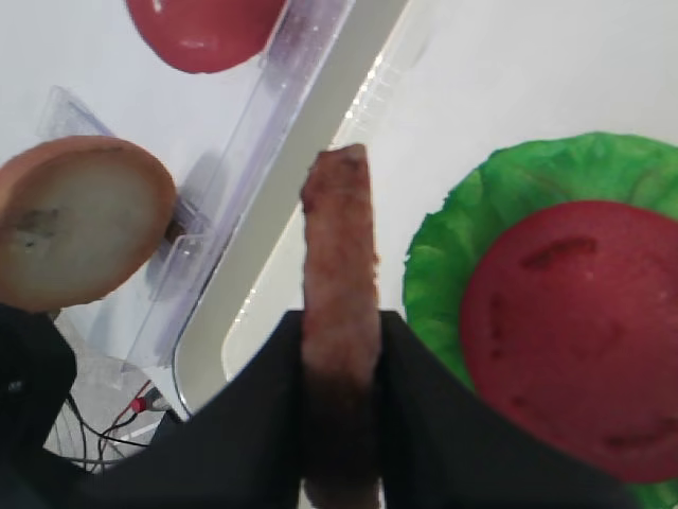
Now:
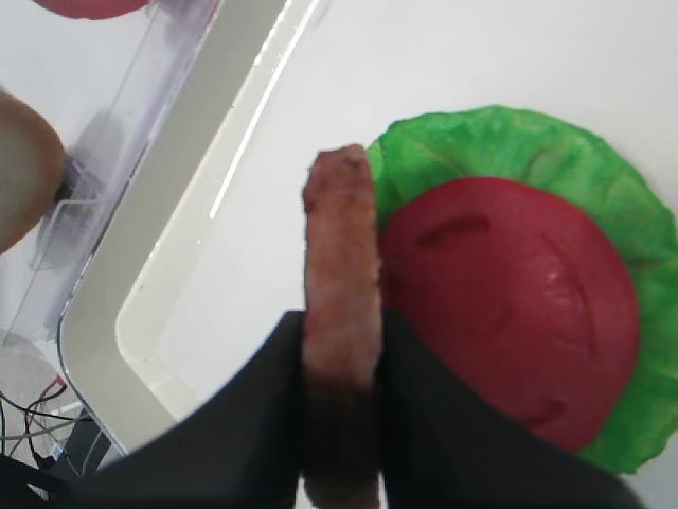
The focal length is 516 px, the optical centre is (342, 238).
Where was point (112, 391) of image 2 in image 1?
hidden
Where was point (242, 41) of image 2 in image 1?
[343, 85]
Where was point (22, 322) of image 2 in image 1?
[140, 349]
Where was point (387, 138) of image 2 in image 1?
[487, 166]
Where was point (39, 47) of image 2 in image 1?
[150, 98]
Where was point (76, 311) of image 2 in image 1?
[190, 336]
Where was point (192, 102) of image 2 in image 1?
[298, 142]
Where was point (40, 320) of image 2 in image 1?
[151, 348]
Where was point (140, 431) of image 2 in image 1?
hidden
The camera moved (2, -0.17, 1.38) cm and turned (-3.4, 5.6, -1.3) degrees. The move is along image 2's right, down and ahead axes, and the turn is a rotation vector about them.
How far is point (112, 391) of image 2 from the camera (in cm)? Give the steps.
Same point in image 1: hidden, so can't triangulate
Depth ≈ 24.0 cm
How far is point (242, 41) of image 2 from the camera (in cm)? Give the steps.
Same point in image 1: (343, 85)
Lens distortion: small
With the camera's turn undone = (343, 85) rotated by (3.4, -5.6, 1.3) degrees = (296, 50)
Shift in x = 296 - 242 = 54 px
Pixels from centre = 296 - 342 = -46 px
Depth = (focal length × move right - pixels from centre × move ahead) / shift = (516 × 2 - (-46) × 1.38) / 54 = (1032 - (-63.48)) / 54 = 1095.48 / 54 = 20.3 cm
